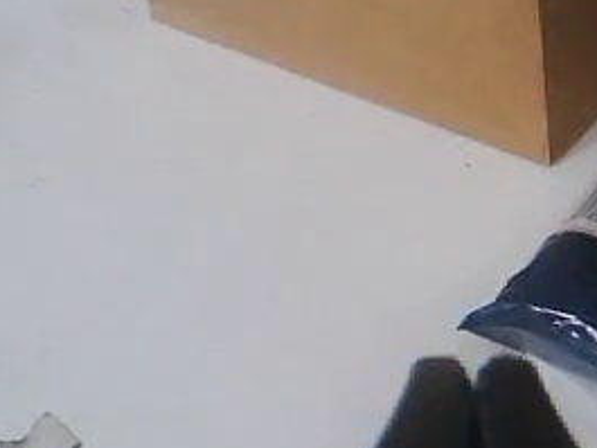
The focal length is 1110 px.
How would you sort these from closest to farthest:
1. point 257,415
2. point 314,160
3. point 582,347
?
point 582,347 < point 257,415 < point 314,160

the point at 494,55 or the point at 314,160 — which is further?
the point at 314,160

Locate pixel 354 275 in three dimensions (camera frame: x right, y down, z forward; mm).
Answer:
(18, 16, 349)

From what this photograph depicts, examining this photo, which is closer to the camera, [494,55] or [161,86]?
[494,55]

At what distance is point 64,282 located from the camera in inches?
14.71

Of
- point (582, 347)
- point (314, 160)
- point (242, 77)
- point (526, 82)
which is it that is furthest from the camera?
point (242, 77)

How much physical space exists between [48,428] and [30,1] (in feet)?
0.847

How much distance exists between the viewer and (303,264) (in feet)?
1.171

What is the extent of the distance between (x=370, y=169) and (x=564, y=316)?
4.58 inches

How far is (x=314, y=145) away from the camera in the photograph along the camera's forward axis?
1.324ft

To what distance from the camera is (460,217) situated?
1.175 feet

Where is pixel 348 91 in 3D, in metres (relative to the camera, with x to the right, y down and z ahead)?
(0.019, -0.051, 0.423)

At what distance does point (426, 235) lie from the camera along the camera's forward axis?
1.164ft

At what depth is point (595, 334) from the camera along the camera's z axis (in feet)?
0.923

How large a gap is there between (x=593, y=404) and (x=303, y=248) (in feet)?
0.366

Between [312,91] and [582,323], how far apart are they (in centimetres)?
17.9

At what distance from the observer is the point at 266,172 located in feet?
1.301

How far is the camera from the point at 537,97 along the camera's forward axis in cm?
34.9

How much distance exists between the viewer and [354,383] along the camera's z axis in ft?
1.035

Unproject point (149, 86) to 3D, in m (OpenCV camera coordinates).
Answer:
(-0.059, -0.055, 0.453)

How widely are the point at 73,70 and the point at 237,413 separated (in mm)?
208

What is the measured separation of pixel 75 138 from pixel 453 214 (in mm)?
156

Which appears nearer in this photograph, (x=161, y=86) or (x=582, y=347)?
(x=582, y=347)
